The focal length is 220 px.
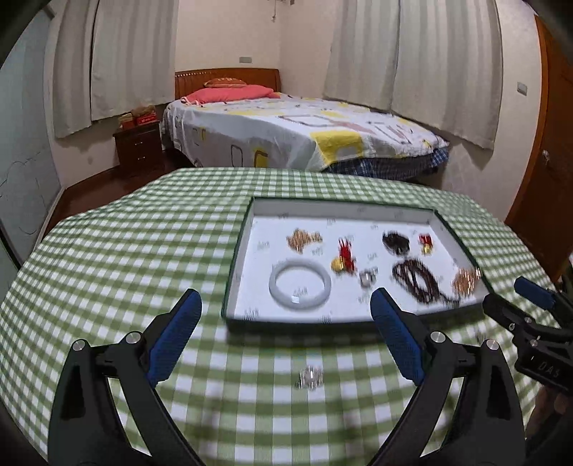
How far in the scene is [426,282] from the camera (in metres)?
0.244

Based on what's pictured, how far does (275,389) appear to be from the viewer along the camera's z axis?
151 mm

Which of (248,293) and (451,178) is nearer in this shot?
(248,293)

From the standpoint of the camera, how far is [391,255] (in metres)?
0.290

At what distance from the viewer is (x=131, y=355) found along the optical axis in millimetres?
54

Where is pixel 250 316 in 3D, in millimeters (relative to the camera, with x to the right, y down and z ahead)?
(-37, 86, 209)

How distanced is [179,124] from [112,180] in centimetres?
95.7

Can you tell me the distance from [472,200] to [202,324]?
2.608 ft

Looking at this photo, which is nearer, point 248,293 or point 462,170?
point 248,293

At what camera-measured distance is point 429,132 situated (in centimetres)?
127.1

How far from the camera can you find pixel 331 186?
1.651ft

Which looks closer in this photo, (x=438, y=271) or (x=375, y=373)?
(x=375, y=373)

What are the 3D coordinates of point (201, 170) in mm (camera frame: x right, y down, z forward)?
(-230, -163, 552)

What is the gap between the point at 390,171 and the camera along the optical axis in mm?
902

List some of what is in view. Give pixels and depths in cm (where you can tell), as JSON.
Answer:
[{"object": "cloth", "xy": [125, 251], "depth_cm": 26.9}, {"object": "tray", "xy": [247, 233]}]

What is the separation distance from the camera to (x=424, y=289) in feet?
0.754

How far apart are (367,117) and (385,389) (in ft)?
4.497

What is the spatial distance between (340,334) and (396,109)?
192.9 cm
